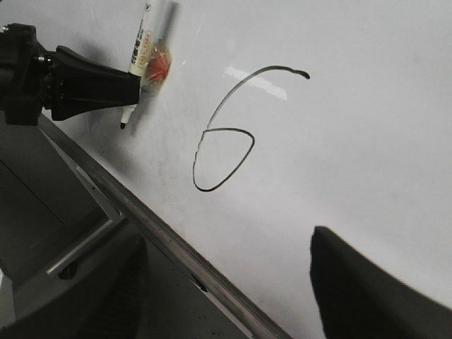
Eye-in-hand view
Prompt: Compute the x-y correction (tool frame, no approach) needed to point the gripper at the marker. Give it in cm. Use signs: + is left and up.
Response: [6.6, 8.5]

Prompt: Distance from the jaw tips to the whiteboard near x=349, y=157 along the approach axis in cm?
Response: 10.9

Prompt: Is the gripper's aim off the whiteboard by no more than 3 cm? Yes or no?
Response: No

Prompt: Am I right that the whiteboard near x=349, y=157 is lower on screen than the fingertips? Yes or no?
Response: No

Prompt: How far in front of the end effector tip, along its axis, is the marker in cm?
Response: 24.3

